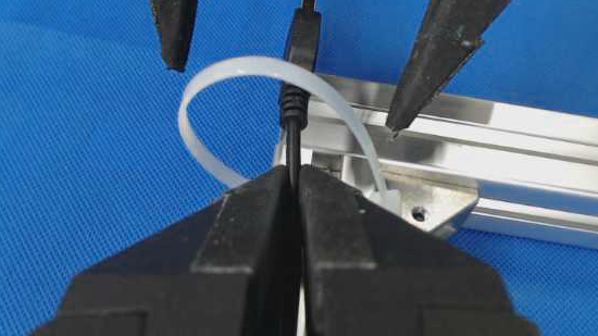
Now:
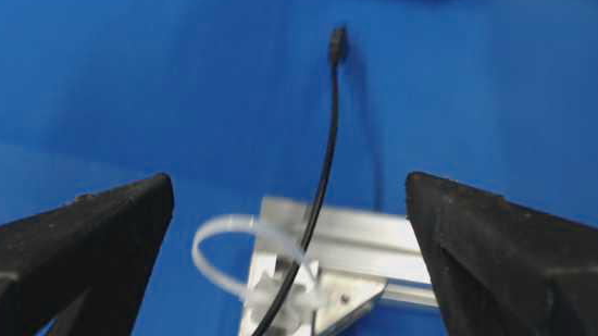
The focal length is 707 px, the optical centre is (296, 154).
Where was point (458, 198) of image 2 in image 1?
on the gripper
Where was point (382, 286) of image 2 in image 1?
[473, 196]
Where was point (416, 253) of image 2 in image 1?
[525, 147]
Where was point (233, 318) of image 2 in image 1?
hidden
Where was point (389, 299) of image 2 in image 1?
[483, 217]
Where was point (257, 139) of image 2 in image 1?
[279, 2]
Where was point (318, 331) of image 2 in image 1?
hidden
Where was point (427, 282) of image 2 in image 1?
[545, 188]
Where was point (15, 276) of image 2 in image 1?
on the gripper
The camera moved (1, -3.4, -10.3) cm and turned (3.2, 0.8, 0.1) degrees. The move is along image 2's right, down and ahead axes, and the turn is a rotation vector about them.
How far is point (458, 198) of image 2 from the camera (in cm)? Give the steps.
In image 1: it moves with the camera, so can't triangulate
Depth ≈ 12.6 cm
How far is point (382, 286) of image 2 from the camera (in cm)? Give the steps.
In image 1: (473, 196)
Lens distortion: small
Without the rotation = (473, 196) rotated by (-3.2, -0.8, -0.1) degrees = (463, 235)
Shift in x = 463 - 382 = 81 px
Pixels from centre = 463 - 296 = 167 px
Depth = (focal length * move right - pixels from centre * move ahead) / shift = (707 * 1 - 167 * (-10.3)) / 81 = (707 - (-1720.1)) / 81 = 2427.1 / 81 = 30.0 cm
